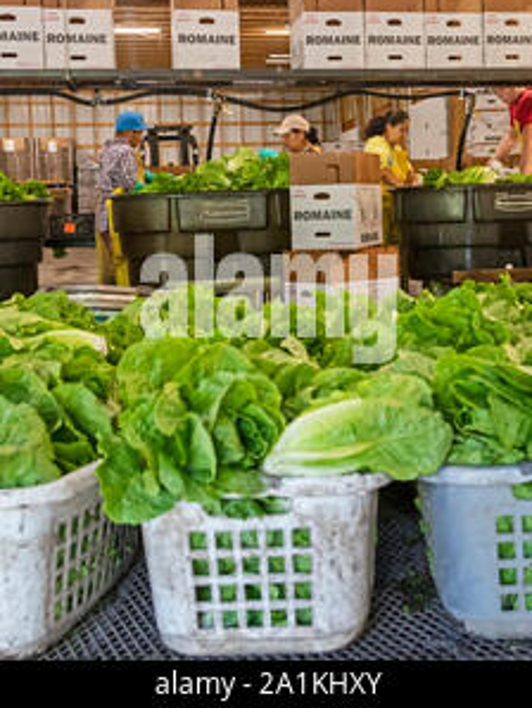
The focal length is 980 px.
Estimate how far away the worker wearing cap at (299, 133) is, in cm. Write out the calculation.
Endpoints: (277, 133), (317, 133)
Physical size ≈ 26.4 cm
Apparent size = 317 − 277 = 40 px
Distance = focal length × physical size / apparent size = 980 × 26.4 / 40 = 646.8 cm
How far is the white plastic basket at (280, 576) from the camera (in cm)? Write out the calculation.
Endpoints: (145, 562), (376, 562)
Physical size ≈ 28.1 cm
Apparent size = 376 − 145 = 231 px
Distance = focal length × physical size / apparent size = 980 × 28.1 / 231 = 119.2 cm
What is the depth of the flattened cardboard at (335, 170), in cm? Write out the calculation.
Endpoints: (289, 169), (380, 167)
Physical size ≈ 36.1 cm
Apparent size = √((380 − 289)² + (169 − 167)²) = 91 px
Distance = focal length × physical size / apparent size = 980 × 36.1 / 91 = 388.8 cm
